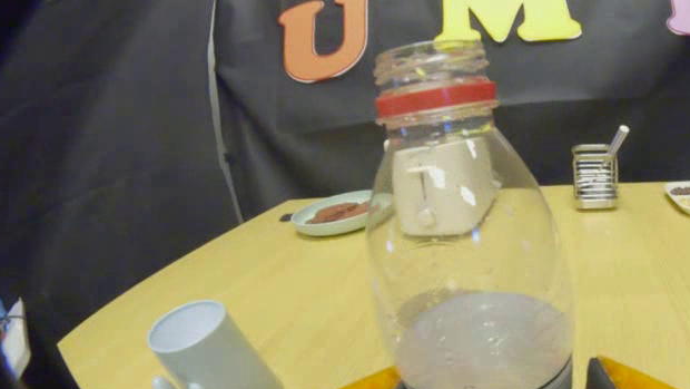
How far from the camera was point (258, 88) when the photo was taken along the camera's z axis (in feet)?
3.839

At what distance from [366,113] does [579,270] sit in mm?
746

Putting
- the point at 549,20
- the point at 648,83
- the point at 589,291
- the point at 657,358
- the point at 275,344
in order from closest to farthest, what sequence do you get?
1. the point at 657,358
2. the point at 589,291
3. the point at 275,344
4. the point at 648,83
5. the point at 549,20

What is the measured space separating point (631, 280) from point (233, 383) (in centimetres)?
38.7

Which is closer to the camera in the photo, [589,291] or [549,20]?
[589,291]

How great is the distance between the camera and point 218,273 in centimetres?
66.2

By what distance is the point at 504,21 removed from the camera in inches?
28.27

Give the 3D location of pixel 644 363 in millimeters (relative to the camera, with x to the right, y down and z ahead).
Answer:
(202, 143, 168)

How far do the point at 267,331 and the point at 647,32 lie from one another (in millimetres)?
938

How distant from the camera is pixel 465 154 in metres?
0.087

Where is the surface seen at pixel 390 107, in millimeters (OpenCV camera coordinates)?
(11, -26, 95)

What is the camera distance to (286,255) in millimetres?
647

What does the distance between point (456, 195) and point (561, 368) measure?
0.238 feet

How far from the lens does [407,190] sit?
93 millimetres

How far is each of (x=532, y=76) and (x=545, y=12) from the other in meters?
0.192

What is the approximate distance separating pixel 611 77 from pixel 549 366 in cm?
78.8

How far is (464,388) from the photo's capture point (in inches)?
3.50

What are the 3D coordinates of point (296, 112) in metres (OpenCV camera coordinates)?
(-0.164, -0.281, 1.097)

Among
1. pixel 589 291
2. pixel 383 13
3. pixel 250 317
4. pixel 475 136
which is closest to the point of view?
pixel 475 136

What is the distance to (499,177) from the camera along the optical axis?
0.087 meters

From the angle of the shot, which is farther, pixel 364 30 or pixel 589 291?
pixel 364 30

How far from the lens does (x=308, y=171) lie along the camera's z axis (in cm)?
110.4

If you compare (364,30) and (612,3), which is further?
(364,30)
